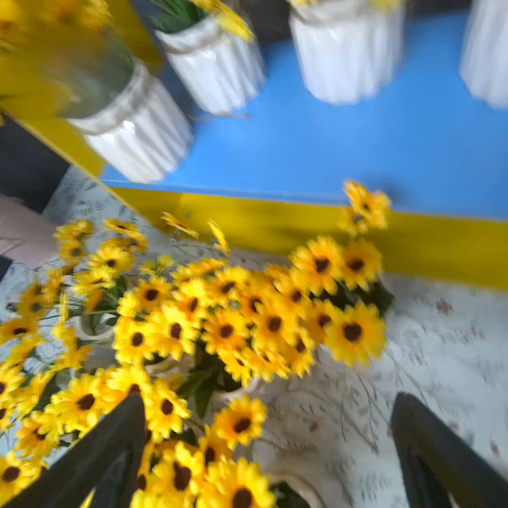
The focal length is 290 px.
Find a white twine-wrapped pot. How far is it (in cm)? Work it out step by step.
Position in the image: (140, 133)
Edges: (105, 158), (173, 99)
Span in pixels = sqrt((173 - 105)^2 + (158 - 99)^2) = 90 px
Physical span ≈ 8.8 cm
Distance from the camera = focal length * physical span / span in pixels = 290 * 8.8 / 90 = 28.4 cm
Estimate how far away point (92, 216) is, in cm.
56.0
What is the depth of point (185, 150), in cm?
31.5
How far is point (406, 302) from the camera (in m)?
0.318
